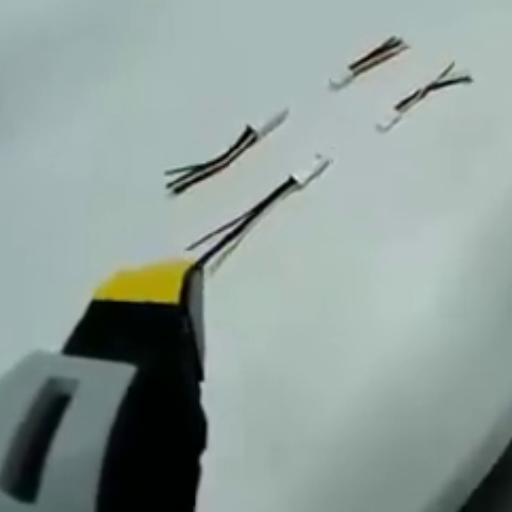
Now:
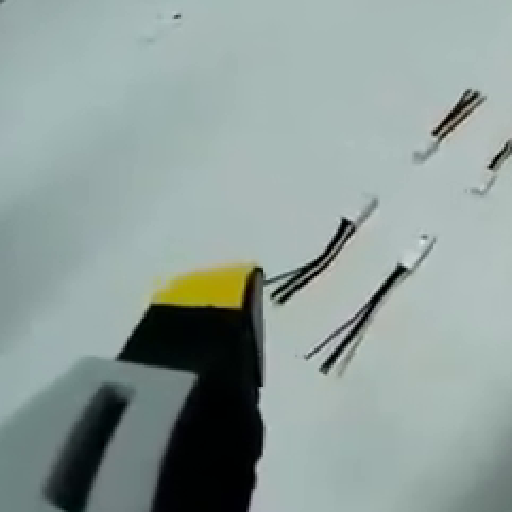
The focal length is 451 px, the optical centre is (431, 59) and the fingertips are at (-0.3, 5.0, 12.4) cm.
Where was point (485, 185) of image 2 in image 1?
[389, 123]
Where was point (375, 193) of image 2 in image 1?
[285, 109]
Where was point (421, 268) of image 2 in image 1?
[312, 185]
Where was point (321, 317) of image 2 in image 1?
[207, 213]
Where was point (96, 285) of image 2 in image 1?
[12, 164]
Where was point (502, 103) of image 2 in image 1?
[422, 54]
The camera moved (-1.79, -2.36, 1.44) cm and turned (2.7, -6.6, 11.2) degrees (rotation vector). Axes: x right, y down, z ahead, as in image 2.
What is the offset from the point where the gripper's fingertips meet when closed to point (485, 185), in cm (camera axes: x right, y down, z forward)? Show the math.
Match in image 1: (389, 123)
Lens distortion: too large to triangulate
Estimated depth ≈ 28.3 cm
Right of the camera ≈ 3.5 cm
Down from the camera ≈ 8.2 cm
Offset = (right, down, depth) - fingertips = (3.5, 8.2, 28.3) - (-0.3, 5.0, 12.4) = (3.8, 3.2, 15.9) cm
Would closing now pinch that exact spot? no
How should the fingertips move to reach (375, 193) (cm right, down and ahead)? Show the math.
Match in image 1: (285, 109)
Lens distortion: small
Corrected for the turn = (285, 109) rotated by (-2.7, 6.6, -11.2) degrees = (354, 151)
Disparity in y = 151 - 193 = -42 px
Pixels from centre = 151 - 59 = 92 px
Depth = (focal length × move down - pixels from centre × move ahead) / disparity = (451 × (-2.36) - 92 × 1.44) / (-42) = (-1064.36 - 132.48) / (-42) = -1196.84 / (-42) = 28.5 cm
Right of the camera ≈ -3.6 cm
Down from the camera ≈ 8.8 cm
Offset = (right, down, depth) - fingertips = (-3.6, 8.8, 28.5) - (-0.3, 5.0, 12.4) = (-3.3, 3.8, 16.1) cm
Would closing now pinch that exact spot? no
